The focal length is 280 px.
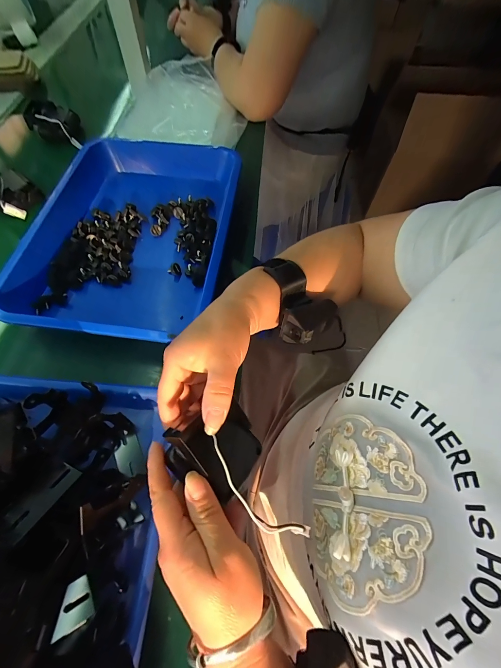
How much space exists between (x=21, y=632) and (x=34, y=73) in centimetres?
99.2

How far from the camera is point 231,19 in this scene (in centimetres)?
82.1

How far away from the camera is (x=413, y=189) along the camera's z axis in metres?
1.36

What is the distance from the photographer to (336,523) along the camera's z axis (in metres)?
0.22

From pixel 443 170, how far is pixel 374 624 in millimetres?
1601

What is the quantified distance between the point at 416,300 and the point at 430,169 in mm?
1379

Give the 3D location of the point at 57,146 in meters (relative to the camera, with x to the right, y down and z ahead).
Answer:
(-0.396, -0.381, 0.581)

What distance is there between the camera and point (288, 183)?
879mm

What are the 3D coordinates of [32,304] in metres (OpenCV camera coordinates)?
(-0.281, -0.037, 0.357)

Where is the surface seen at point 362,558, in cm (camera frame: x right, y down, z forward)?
(7.6, 15.4, 19.0)

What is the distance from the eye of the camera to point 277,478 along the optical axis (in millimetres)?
363

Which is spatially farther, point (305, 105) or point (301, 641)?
point (305, 105)

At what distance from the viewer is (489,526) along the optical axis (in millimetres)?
150

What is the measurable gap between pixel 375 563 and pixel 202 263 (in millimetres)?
369

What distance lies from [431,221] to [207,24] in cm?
75.4

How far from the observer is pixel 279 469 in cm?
36.5

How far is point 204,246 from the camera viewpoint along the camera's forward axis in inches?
16.22

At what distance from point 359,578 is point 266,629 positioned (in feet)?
0.23

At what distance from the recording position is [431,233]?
0.819 ft

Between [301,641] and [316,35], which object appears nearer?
[301,641]

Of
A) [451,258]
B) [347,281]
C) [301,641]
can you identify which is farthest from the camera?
[301,641]

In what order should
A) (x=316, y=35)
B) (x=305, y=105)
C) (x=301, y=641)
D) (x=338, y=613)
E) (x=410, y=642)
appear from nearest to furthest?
(x=410, y=642)
(x=338, y=613)
(x=301, y=641)
(x=316, y=35)
(x=305, y=105)
